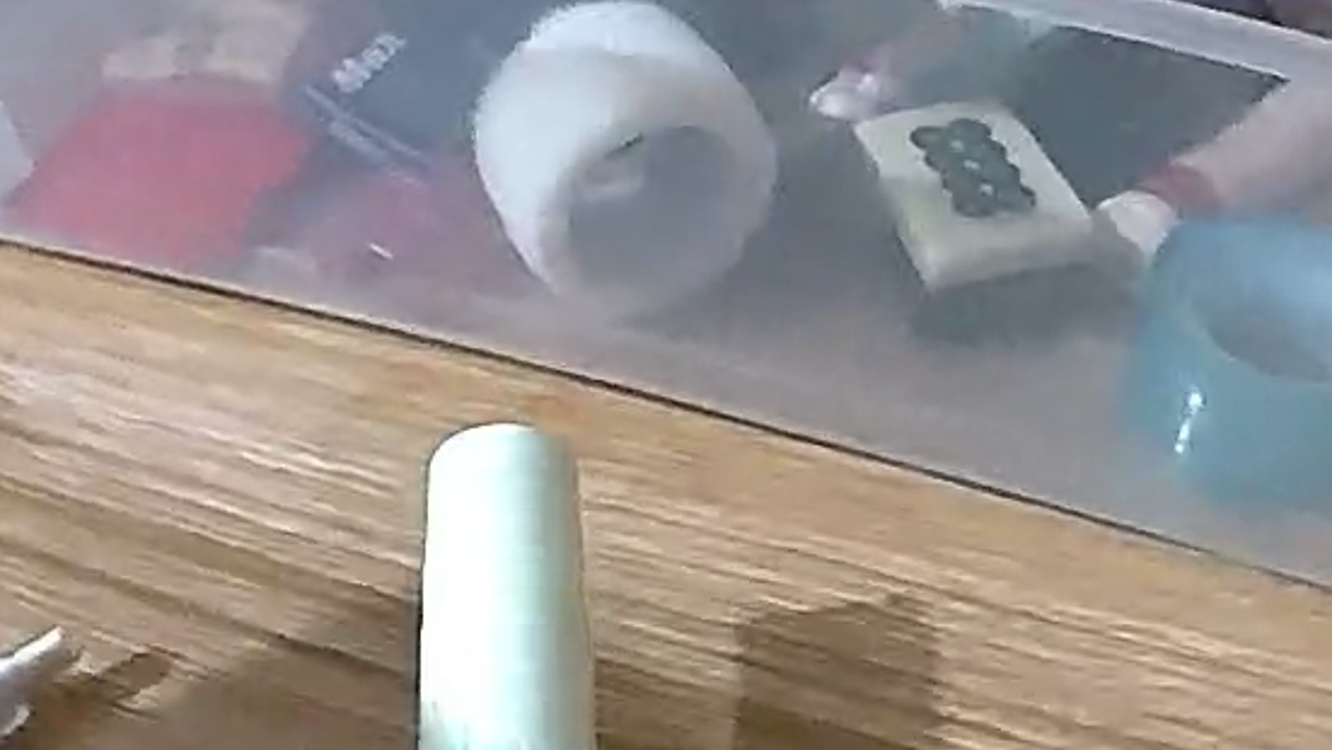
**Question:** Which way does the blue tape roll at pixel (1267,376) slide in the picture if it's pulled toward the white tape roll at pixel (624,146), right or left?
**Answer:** left

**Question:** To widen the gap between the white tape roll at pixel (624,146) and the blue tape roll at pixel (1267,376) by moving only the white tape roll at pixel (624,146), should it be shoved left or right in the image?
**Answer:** left

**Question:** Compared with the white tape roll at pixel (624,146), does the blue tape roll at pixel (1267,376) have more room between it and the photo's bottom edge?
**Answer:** no

